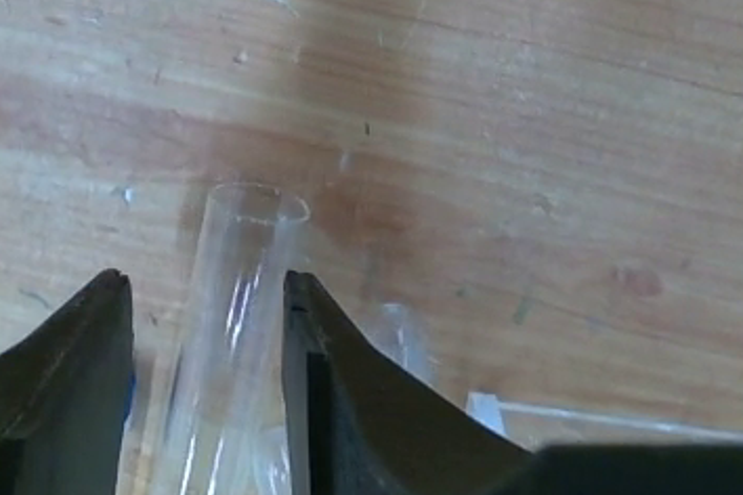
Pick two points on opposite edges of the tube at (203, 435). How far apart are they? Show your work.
Actual size: about 1.7 cm
Endpoints: (165, 428), (250, 445)
Size in pixels = sqrt((250 - 165)^2 + (445 - 428)^2) = 87 px
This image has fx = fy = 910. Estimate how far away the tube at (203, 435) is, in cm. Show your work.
Distance from the camera = focal length * actual size / size in pixels = 910 * 1.7 / 87 = 17.8 cm
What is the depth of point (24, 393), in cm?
9.1
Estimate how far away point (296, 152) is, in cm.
16.2
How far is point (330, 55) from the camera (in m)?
0.155
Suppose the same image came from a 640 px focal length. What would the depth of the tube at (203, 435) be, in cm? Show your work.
Distance from the camera = focal length * actual size / size in pixels = 640 * 1.7 / 87 = 12.5 cm
